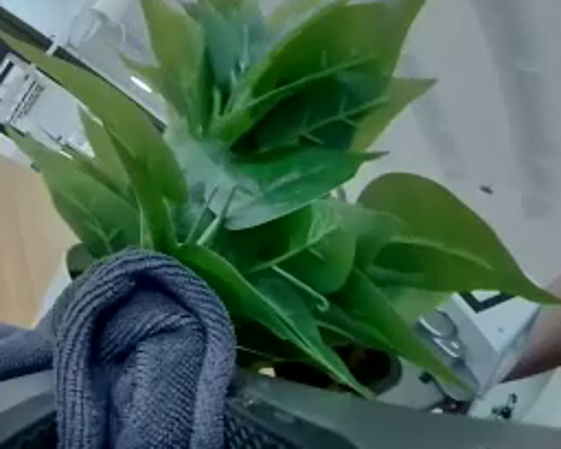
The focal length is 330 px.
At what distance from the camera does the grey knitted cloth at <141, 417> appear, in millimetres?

70 millimetres

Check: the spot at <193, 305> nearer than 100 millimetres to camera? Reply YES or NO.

YES

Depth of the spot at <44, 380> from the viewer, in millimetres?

70 millimetres

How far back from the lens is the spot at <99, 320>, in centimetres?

7.3 centimetres

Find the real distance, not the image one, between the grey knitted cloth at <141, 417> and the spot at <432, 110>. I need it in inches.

194.2 inches

